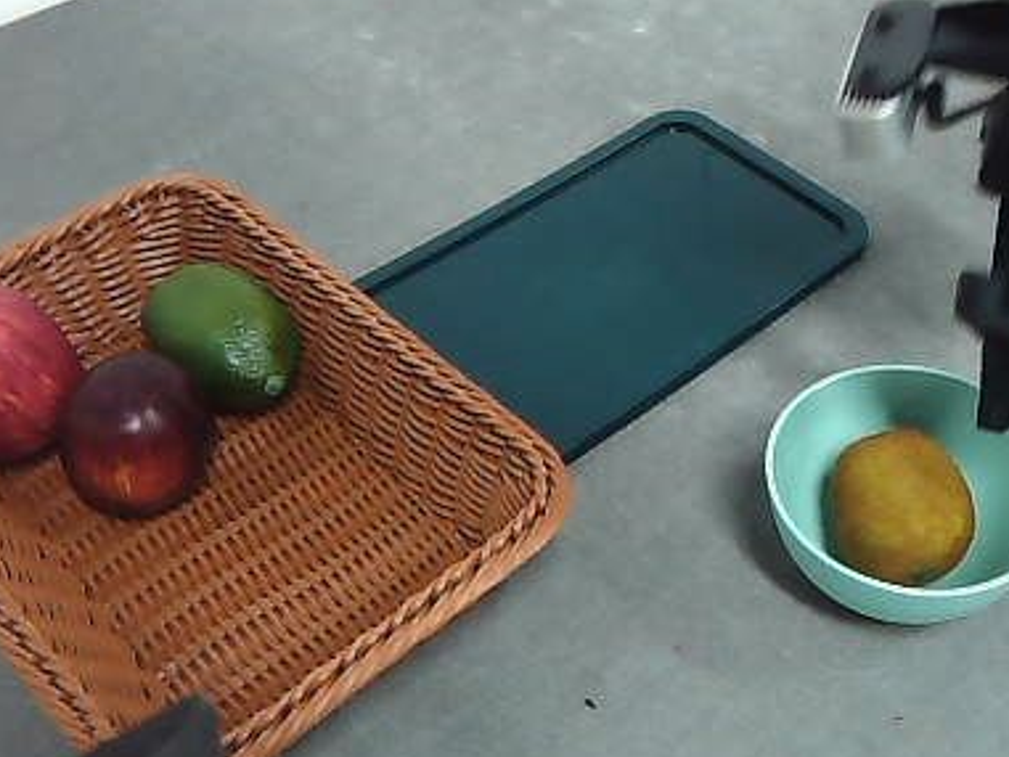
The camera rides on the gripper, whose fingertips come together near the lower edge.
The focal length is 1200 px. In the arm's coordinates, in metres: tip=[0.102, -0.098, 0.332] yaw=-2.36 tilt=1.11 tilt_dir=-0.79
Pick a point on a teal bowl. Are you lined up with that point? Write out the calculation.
Teal bowl: pixel (1007, 475)
Going straight down, the gripper lands: below the picture
Error right in the picture ~ 0.142 m
Error up in the picture ~ 0.279 m
Picture right, in the arm's axes = (cos(yaw), sin(yaw)) = (cos(-2.36), sin(-2.36)) = (-0.710, -0.704)
Picture up, in the arm's axes = (-sin(yaw), cos(yaw)) = (0.704, -0.710)
Move = error right * picture right + error up * picture up = 0.142 * (-0.710, -0.704) + 0.279 * (0.704, -0.710) = (0.096, -0.298) m
Goal = tip + move = (0.102, -0.098) + (0.096, -0.298) = (0.198, -0.396) m
Length of the move = sqrt(0.096**2 + (-0.298)**2) = 0.313 m
Lined up (within 0.02 m)? 0.313 >= 0.02, so no
